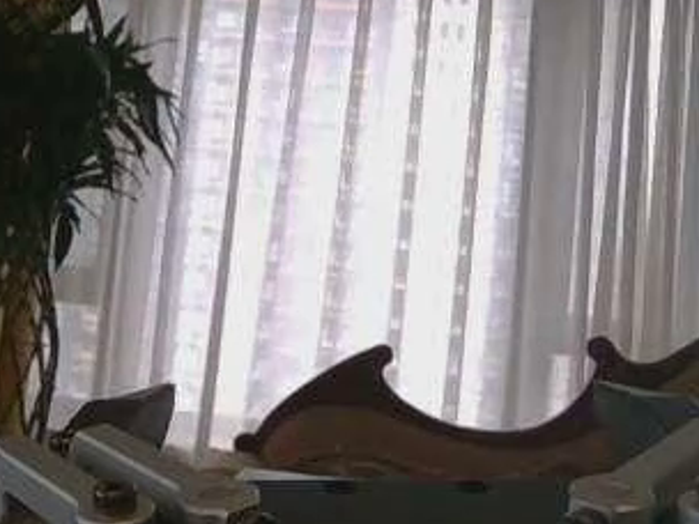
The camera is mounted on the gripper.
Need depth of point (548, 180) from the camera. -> 2.83 metres
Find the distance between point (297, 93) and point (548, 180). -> 0.83 metres
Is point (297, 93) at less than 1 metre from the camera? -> no
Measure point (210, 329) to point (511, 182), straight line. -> 1.04 metres
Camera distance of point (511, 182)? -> 2.82 metres
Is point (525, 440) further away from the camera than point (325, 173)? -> no
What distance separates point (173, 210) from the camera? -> 2.86 metres
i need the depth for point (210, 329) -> 2.84 metres
